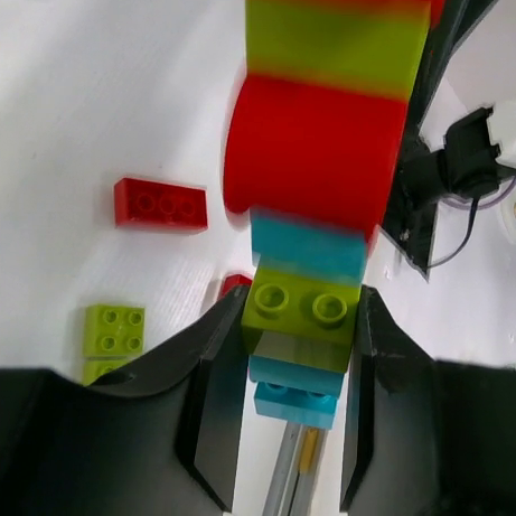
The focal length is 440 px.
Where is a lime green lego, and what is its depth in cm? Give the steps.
Location: (364, 50)
Opposite edges: (246, 31), (421, 54)
Span in the image = √((421 − 246)² + (54 − 31)²) = 177 px
Real span ≈ 3.1 cm
Distance = focal length × real span ÷ span in the image = 440 × 3.1 ÷ 177 = 7.7 cm
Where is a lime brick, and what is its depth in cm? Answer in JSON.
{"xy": [95, 365], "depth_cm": 26.2}
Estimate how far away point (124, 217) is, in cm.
29.2
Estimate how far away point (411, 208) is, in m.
0.570
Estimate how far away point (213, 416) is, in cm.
9.1
